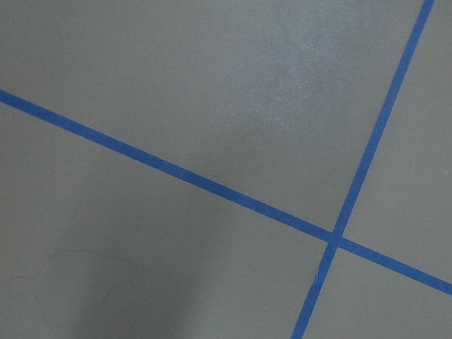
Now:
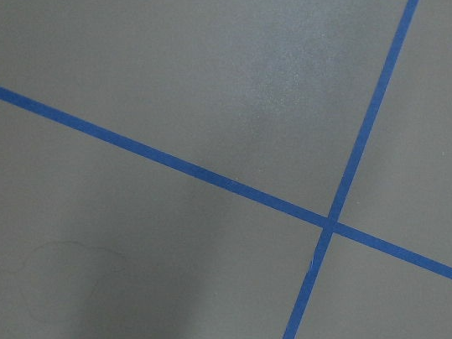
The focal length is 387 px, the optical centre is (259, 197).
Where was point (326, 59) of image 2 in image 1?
[335, 80]
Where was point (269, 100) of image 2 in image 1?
[279, 117]
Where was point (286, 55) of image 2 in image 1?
[296, 75]
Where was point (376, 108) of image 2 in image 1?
[381, 128]
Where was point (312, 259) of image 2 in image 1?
[316, 272]
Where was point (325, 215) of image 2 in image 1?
[330, 230]
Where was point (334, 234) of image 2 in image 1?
[338, 248]
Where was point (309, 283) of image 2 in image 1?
[313, 295]
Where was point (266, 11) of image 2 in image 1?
[278, 31]
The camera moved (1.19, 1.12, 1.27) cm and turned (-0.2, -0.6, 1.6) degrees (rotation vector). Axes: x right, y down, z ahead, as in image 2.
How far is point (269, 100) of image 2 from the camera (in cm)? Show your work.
Same point in image 1: (279, 117)
Lens distortion: small
With the camera's turn undone = (279, 117) rotated by (0.2, 0.6, -1.6) degrees = (281, 115)
Shift in y = 115 − 100 = 15 px
Pixels from centre = 115 − 197 = -82 px
Depth = (focal length × move down − pixels from centre × move ahead) ÷ shift = (387 × 1.12 − (-82) × 1.27) ÷ 15 = (433.44 − (-104.14)) ÷ 15 = 537.58 ÷ 15 = 35.8 cm
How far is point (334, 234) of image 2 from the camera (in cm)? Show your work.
Same point in image 1: (338, 248)
Lens distortion: small
With the camera's turn undone = (338, 248) rotated by (0.2, 0.6, -1.6) degrees = (344, 244)
Shift in x = 344 − 334 = 10 px
Pixels from centre = 344 − 259 = 85 px
Depth = (focal length × move right − pixels from centre × move ahead) ÷ shift = (387 × 1.19 − 85 × 1.27) ÷ 10 = (460.53 − 107.95) ÷ 10 = 352.58 ÷ 10 = 35.3 cm
